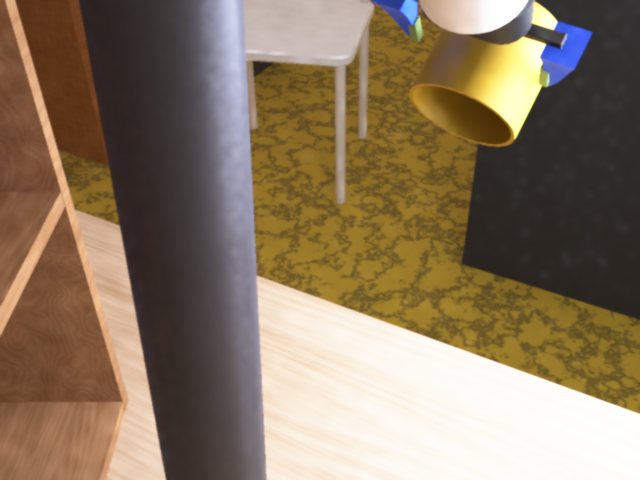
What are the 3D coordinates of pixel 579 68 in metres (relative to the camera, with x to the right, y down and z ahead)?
(0.522, -0.345, 1.446)

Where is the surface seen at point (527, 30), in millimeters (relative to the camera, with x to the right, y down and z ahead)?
(134, -135, 462)

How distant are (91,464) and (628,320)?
55.74 inches

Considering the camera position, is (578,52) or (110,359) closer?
(578,52)

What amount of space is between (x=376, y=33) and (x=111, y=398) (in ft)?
8.70

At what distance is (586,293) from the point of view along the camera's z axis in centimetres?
174.1

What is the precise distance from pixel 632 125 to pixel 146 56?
1.43m

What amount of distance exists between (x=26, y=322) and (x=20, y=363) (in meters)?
0.06

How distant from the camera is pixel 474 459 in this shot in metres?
0.67

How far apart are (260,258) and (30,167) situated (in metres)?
1.38

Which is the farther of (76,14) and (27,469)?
(76,14)

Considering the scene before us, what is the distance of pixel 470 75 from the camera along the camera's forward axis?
0.50m

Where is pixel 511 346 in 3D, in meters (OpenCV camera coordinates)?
(0.441, 0.245, 1.654)

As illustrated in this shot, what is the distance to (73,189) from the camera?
7.216 feet

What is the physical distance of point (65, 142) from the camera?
7.672ft

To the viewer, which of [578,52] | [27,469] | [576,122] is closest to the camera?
[578,52]

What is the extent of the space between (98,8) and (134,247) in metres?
0.09

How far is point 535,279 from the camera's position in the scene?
1792 mm

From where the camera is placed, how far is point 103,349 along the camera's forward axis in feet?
2.19

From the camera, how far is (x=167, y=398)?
310 mm

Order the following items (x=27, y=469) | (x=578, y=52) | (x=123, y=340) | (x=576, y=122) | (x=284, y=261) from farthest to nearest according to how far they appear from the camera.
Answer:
(x=284, y=261), (x=576, y=122), (x=123, y=340), (x=27, y=469), (x=578, y=52)

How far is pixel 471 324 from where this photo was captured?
1713 millimetres

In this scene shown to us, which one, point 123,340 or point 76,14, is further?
point 76,14
